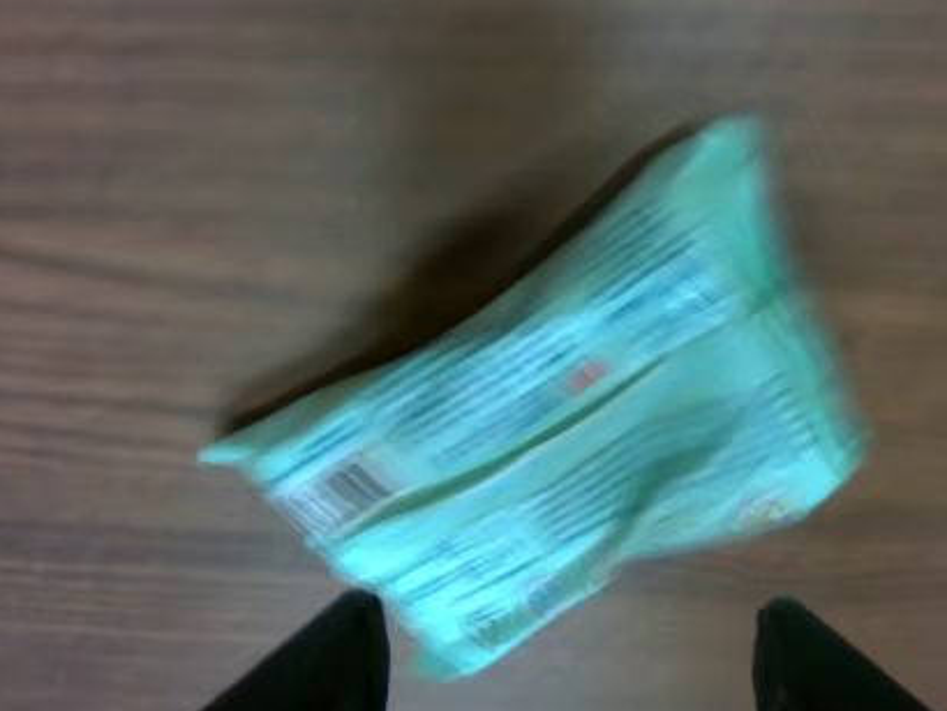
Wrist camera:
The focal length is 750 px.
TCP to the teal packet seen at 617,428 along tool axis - 6.5cm.
